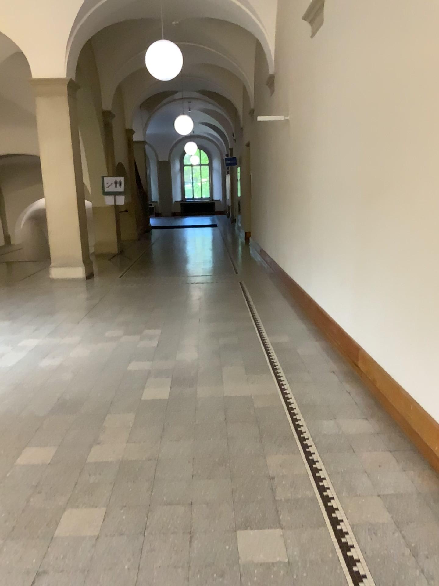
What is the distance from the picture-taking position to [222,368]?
406 centimetres

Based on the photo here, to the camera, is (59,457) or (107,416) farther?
(107,416)

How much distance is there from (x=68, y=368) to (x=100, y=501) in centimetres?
193

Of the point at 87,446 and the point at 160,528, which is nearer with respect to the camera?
the point at 160,528

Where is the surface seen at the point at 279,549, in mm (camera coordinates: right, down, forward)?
(248, 1079, 2008)

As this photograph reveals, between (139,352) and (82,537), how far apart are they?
95.3 inches

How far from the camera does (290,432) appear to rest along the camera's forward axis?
2977 millimetres

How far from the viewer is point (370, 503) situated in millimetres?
2273

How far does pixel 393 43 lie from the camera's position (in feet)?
9.77

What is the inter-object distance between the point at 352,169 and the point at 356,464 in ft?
7.55

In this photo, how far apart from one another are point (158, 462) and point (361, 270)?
2.10 meters

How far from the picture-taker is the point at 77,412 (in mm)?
3312

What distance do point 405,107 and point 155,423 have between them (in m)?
2.44

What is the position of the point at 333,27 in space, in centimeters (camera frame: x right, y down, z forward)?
(102, -229, 432)

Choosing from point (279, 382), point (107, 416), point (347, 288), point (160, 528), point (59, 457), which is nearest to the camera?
point (160, 528)

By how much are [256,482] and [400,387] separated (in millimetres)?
1150

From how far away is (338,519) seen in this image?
7.13ft

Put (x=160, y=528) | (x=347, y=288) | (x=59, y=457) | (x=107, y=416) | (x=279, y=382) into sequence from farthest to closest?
(x=347, y=288) > (x=279, y=382) > (x=107, y=416) > (x=59, y=457) > (x=160, y=528)

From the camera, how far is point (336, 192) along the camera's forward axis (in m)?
4.38

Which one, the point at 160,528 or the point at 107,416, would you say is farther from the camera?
the point at 107,416

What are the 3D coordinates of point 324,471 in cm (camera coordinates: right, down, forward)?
(55, 96, 254)

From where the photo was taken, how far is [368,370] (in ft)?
11.6

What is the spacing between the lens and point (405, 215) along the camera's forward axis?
9.57 feet
